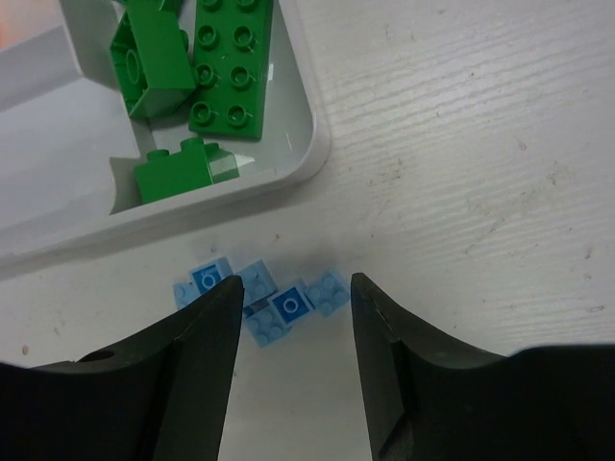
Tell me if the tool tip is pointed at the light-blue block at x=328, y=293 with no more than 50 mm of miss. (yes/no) Yes
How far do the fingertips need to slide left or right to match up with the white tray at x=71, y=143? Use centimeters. 11.3 cm to the left
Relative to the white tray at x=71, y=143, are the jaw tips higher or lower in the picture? Lower
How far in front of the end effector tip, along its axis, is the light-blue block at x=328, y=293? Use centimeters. 0.7 cm
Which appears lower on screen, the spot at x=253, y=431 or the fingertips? The spot at x=253, y=431
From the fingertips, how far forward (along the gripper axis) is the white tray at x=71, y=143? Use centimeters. 7.4 cm
